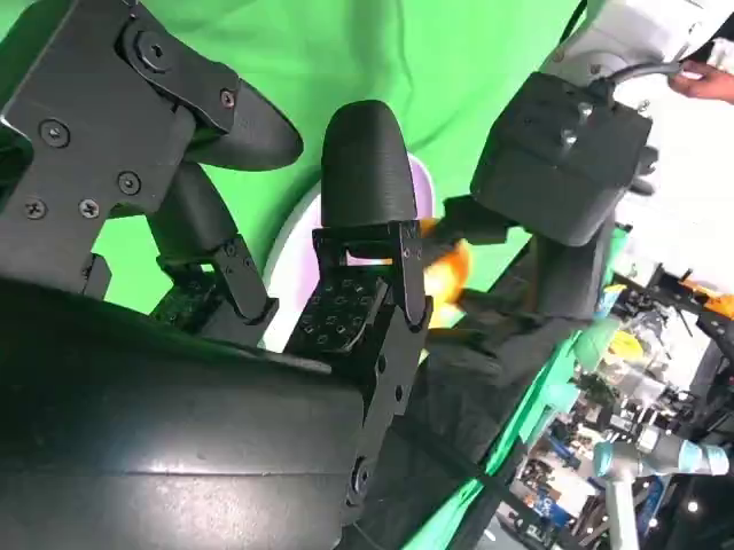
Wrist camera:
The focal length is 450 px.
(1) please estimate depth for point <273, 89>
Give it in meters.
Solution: 0.254 m.
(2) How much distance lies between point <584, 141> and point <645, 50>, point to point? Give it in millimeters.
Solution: 54 mm.
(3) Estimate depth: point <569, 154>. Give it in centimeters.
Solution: 17.8 cm.
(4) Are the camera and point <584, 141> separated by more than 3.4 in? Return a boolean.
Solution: True
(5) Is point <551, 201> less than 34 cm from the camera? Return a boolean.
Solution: True
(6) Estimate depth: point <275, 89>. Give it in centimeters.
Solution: 25.4 cm.
